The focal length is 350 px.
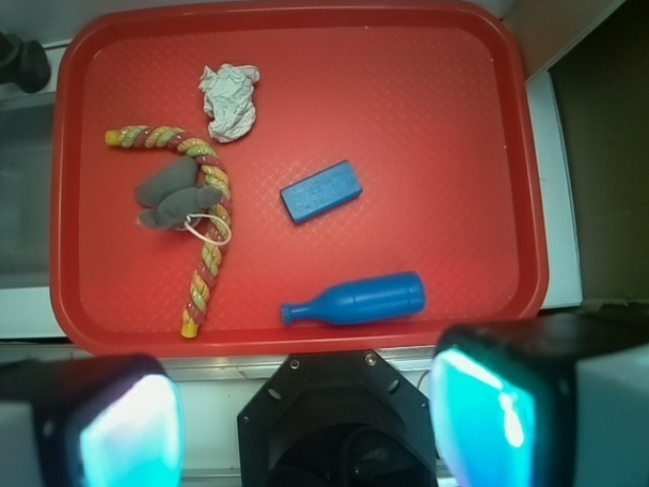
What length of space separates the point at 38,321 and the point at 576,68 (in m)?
0.513

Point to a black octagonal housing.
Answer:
(330,419)

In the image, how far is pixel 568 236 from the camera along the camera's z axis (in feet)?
1.017

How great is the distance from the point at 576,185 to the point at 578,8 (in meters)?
0.144

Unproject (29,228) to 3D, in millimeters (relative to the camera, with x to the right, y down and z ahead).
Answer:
(-259, -14, 283)

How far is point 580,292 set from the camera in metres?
0.307

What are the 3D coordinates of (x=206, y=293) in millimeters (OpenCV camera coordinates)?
(-92, 39, 270)

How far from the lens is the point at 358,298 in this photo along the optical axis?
0.261 m

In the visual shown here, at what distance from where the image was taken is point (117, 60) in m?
0.296

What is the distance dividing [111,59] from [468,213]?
341 millimetres

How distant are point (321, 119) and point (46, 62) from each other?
26.0 centimetres

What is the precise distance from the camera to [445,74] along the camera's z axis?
31.5 centimetres

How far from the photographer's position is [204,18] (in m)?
0.297

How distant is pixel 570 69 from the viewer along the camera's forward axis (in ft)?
0.984

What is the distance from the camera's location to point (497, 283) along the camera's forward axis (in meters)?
0.296
